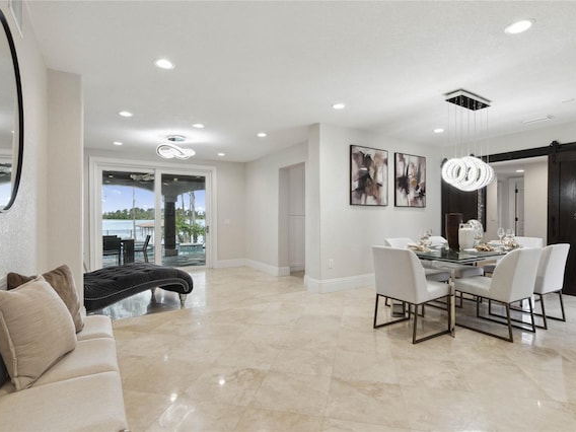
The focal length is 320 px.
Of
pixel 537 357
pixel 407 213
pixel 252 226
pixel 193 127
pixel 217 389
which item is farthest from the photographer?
pixel 252 226

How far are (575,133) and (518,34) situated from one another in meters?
3.41

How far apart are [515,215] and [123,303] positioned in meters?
9.09

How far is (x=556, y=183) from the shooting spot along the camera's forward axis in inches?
194

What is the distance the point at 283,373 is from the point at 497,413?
1365 mm

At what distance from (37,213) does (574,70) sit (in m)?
4.94

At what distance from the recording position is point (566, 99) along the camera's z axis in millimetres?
3867

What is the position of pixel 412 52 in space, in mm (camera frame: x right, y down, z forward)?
(1041, -1374, 2673)

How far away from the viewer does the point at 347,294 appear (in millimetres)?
4740

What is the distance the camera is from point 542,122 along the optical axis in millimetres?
4796

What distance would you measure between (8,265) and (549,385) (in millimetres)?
3454

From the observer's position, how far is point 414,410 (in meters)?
1.93

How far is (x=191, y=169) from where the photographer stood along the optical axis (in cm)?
719

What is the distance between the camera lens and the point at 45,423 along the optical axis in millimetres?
1107

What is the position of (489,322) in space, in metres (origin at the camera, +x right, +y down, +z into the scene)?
(2.18, 1.16, 3.45)

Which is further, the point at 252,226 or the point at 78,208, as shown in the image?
the point at 252,226

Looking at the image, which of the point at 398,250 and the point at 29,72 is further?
the point at 398,250

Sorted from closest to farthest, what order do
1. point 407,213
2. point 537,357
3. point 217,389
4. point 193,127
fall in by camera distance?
point 217,389 < point 537,357 < point 193,127 < point 407,213

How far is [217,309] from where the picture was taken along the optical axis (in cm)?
402

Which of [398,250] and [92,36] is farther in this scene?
[398,250]

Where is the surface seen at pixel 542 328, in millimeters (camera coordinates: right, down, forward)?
(2604, 1150, 3278)

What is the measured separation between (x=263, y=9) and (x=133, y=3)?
2.75ft

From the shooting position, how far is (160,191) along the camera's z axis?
6840 mm
